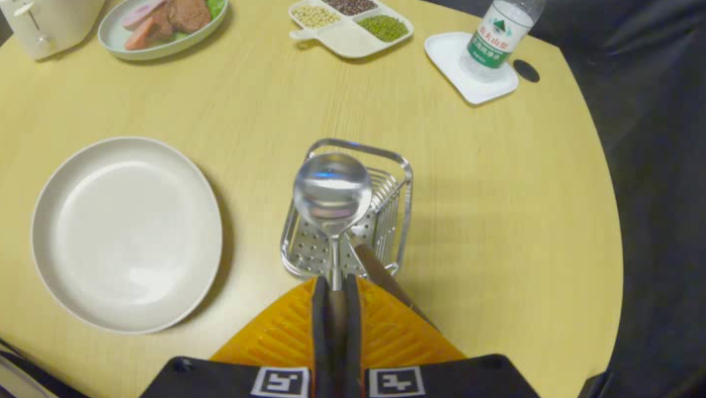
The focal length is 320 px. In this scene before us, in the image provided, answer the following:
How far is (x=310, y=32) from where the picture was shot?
38.1 cm

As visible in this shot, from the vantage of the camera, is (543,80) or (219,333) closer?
(219,333)

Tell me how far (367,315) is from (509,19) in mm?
378

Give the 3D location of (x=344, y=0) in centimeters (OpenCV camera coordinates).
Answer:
(-1.1, -35.9, 42.5)

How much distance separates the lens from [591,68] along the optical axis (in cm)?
52.7

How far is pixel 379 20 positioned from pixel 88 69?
0.457 meters

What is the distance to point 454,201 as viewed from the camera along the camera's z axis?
0.345 meters

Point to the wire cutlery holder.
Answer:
(385, 228)

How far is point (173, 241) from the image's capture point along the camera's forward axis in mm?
268

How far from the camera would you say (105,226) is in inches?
10.04

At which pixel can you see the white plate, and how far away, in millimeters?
[127, 233], 260 millimeters

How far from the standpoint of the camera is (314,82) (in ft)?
1.210

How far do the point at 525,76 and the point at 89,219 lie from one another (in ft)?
2.080

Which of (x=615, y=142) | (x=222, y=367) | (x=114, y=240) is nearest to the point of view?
(x=222, y=367)

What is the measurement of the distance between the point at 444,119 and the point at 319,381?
0.370 meters

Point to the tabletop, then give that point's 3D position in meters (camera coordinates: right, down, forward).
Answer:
(493, 200), at (0.164, 0.006, 0.354)

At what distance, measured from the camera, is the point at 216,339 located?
260 millimetres

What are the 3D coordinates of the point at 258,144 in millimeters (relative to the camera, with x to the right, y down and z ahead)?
(-100, -65, 328)

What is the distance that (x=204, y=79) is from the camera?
13.58 inches
